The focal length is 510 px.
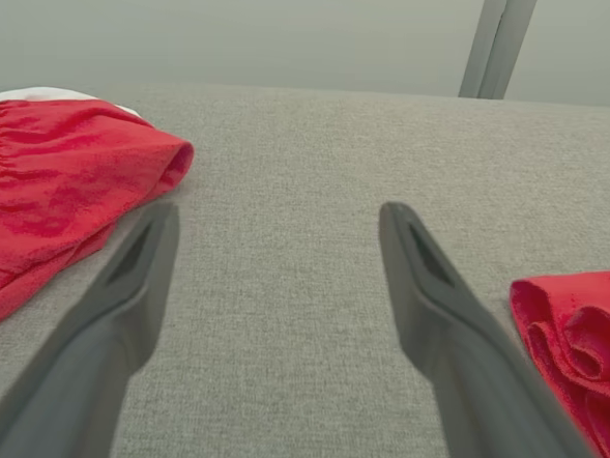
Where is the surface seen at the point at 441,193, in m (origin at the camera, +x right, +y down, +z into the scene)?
(0.086, -0.023, 0.328)

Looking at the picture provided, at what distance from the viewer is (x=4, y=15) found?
662mm

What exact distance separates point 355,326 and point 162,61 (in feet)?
2.028

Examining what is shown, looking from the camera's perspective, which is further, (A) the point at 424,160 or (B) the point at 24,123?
(A) the point at 424,160

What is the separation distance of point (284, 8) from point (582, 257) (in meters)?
0.550

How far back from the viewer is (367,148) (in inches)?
14.45

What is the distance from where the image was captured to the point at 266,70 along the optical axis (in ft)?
2.462

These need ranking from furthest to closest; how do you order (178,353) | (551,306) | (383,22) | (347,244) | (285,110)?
(383,22) > (285,110) > (347,244) > (551,306) > (178,353)

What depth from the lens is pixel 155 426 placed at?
0.642 feet

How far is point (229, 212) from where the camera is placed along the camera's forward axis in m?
0.292

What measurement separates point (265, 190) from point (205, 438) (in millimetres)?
159

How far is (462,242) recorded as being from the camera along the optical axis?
29.1cm

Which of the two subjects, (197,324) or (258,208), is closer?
(197,324)

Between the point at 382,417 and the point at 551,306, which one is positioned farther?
the point at 551,306

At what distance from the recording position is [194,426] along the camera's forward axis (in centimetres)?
19.7

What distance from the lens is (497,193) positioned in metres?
0.334

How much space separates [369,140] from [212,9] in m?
0.433

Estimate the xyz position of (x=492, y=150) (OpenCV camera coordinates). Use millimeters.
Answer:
(137, -58, 382)

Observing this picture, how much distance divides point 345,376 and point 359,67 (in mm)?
625

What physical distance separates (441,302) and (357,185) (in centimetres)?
24.4

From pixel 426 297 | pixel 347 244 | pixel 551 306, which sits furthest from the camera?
pixel 347 244

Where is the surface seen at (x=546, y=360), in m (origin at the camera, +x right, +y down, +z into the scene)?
(0.103, 0.056, 0.230)

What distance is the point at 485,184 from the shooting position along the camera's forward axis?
340 millimetres
